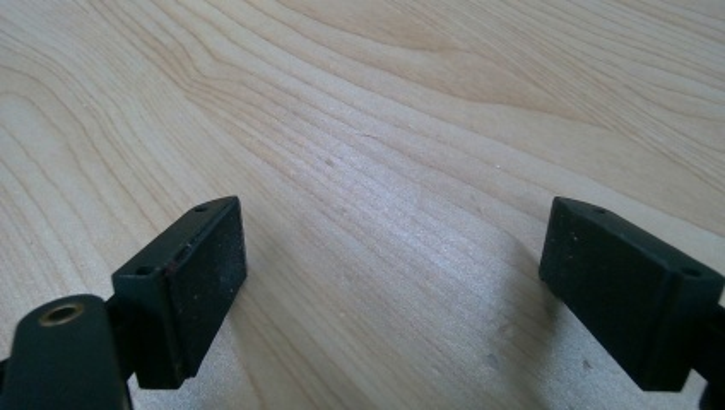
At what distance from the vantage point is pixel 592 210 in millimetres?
80

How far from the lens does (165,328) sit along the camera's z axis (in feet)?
0.199

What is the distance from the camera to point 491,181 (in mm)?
114

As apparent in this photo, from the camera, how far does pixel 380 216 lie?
0.358 feet

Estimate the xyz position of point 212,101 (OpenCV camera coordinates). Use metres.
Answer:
(-0.052, -0.036, 0.128)

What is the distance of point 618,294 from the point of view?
0.222 feet

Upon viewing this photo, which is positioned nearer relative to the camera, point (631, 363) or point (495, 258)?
point (631, 363)

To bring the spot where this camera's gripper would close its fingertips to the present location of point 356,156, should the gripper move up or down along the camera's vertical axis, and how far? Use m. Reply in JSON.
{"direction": "up", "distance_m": 0.022}

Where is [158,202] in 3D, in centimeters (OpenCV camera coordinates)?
(-6.1, -0.1, 11.1)

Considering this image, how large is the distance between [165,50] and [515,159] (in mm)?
133

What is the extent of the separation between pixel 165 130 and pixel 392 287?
0.296 feet

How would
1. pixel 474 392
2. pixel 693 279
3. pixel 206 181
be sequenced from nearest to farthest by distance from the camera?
pixel 693 279, pixel 474 392, pixel 206 181

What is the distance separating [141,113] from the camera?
4.96 inches

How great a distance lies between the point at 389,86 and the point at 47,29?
136 millimetres

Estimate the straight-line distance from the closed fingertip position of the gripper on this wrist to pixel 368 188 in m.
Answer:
0.013

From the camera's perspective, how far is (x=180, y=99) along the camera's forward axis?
12.9 cm

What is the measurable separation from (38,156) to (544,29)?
185mm

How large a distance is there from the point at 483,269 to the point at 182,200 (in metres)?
0.090

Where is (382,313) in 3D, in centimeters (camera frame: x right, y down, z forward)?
(0.5, 2.8, 9.7)

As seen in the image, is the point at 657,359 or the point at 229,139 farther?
the point at 229,139

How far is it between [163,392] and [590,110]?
150 mm

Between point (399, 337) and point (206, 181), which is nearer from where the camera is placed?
point (399, 337)

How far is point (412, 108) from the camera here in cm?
12.7

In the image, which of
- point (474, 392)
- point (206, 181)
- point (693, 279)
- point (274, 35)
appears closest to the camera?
point (693, 279)

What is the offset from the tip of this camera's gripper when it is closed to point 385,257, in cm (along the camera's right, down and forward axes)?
(-0.2, 0.8, -0.9)

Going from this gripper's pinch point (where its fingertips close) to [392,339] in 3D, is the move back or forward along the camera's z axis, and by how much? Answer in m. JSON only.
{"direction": "back", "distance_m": 0.018}

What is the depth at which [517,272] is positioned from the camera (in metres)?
0.102
